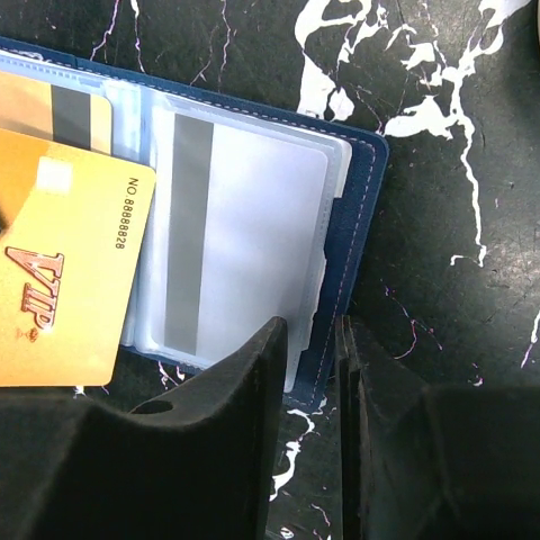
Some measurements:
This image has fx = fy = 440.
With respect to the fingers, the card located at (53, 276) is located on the left.
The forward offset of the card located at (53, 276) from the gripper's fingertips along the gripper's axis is 0.8 cm.
